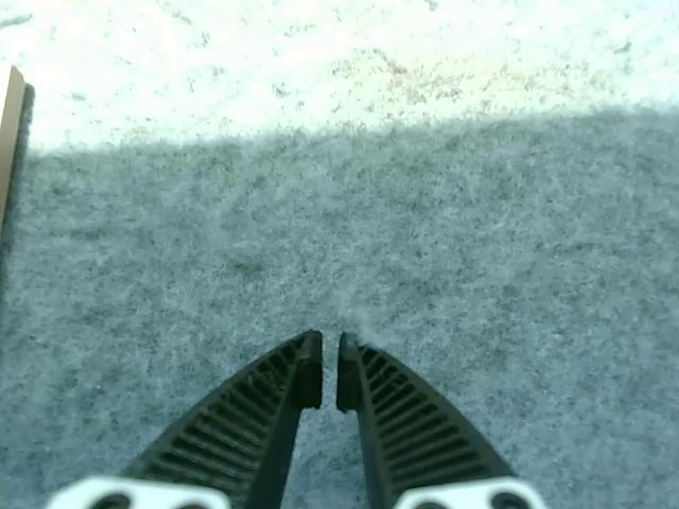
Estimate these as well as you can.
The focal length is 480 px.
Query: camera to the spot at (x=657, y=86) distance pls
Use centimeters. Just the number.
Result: 17.7
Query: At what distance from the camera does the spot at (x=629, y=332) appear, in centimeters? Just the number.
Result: 15.1
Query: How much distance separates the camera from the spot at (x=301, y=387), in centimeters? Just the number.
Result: 11.4
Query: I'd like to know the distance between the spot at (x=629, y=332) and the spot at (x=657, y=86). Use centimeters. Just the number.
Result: 9.4
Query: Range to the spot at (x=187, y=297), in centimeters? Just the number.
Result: 15.4
